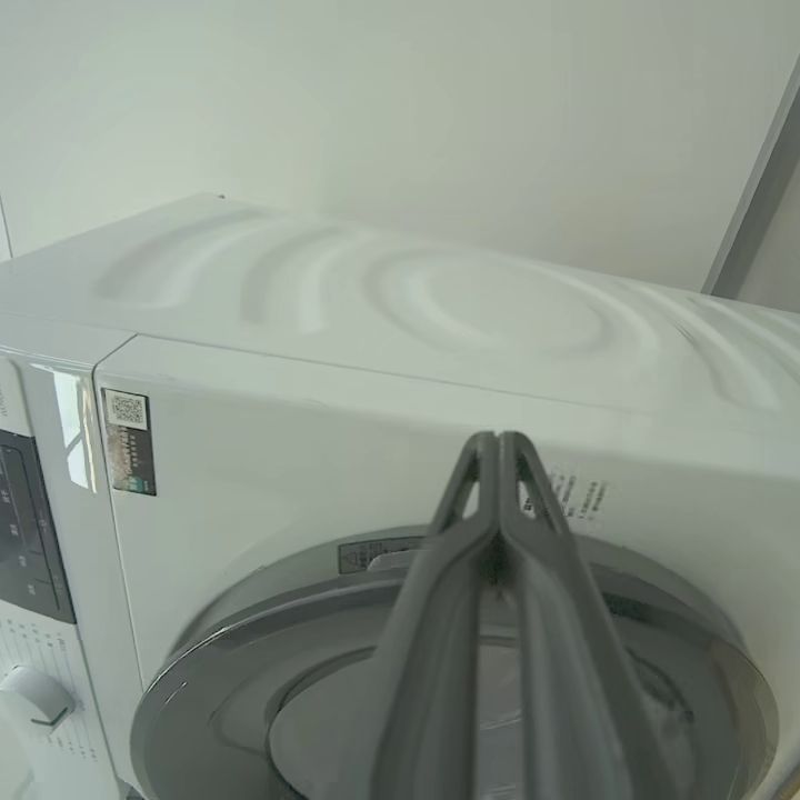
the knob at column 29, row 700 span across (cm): 5.2
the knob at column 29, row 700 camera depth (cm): 39.1
